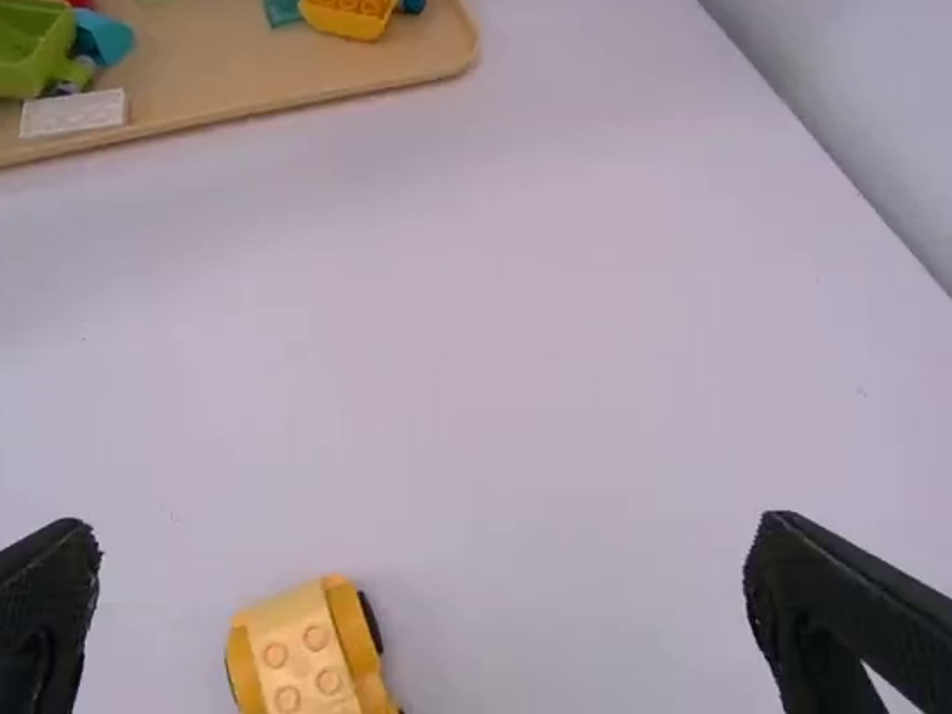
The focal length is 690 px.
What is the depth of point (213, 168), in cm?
43.3
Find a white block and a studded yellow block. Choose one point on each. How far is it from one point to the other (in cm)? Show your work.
White block: at (82, 112), depth ~ 43.6 cm
Studded yellow block: at (341, 9), depth ~ 48.4 cm
Gap across the image ~ 18.3 cm
Depth gap = 48.4 - 43.6 = 4.8 cm
Total distance = sqrt(gap across the image**2 + depth gap**2) = sqrt(18.3**2 + 4.8**2) = 18.9 cm
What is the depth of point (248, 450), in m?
0.339
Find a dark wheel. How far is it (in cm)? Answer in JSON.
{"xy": [369, 613], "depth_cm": 29.1}
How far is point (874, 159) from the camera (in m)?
0.444
